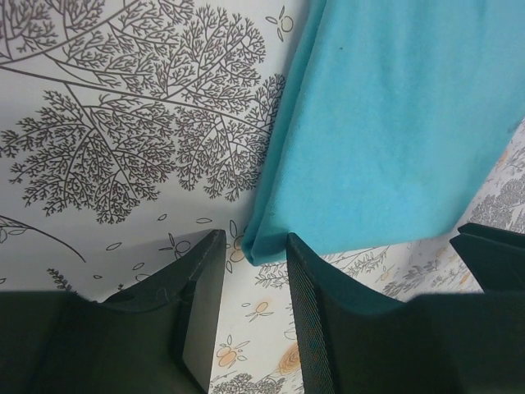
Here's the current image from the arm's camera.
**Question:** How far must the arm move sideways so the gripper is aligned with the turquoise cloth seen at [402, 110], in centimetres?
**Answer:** 7.7 centimetres to the right.

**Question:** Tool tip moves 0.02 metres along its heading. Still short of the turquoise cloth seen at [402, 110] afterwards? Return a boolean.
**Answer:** True

